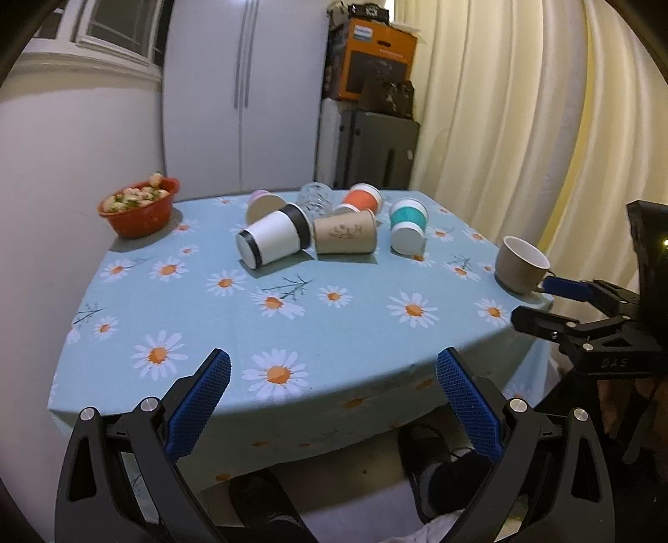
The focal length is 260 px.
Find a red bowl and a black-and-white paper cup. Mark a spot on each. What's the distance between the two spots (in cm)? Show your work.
Red bowl: pixel (133, 223), depth ≈ 34.6 cm
Black-and-white paper cup: pixel (279, 234), depth ≈ 33.5 cm
Difference in the image plane ≈ 28.6 cm
Depth difference = 34.6 − 33.5 = 1.1 cm
Straight-line distance = √(difference in the image plane² + depth difference²) = √(28.6² + 1.1²) = 28.6 cm
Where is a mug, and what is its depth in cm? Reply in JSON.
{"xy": [522, 266], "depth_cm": 33.1}
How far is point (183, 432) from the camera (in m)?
0.061
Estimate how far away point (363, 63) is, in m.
1.056
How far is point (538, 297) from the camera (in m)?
0.368
